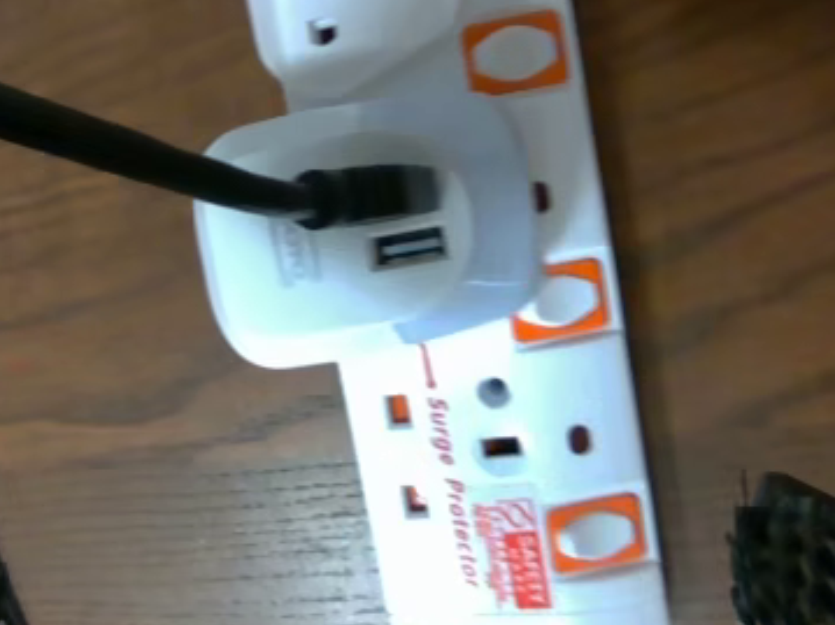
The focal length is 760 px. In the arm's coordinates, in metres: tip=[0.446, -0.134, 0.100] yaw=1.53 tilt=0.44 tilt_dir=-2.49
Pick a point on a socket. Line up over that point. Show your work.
Socket: at (494, 454)
Spot straight below the gripper: (442, 409)
Gap right in the picture ≈ 0.011 m
Gap up in the picture ≈ -0.011 m
Picture right, in the arm's axes = (cos(yaw), sin(yaw)) = (cos(1.53), sin(1.53)) = (0.041, 0.999)
Picture up, in the arm's axes = (-sin(yaw), cos(yaw)) = (-0.999, 0.041)
Move = gap right * picture right + gap up * picture up = 0.011 * (0.041, 0.999) + (-0.011) * (-0.999, 0.041) = (0.011, 0.011) m
Target = tip + move = (0.446, -0.134) + (0.011, 0.011) = (0.457, -0.123) m
Length of the move = sqrt(0.011^2 + 0.011^2) = 0.016 m
Lined up to begin with (within 0.02 m)? 0.016 < 0.02, so yes
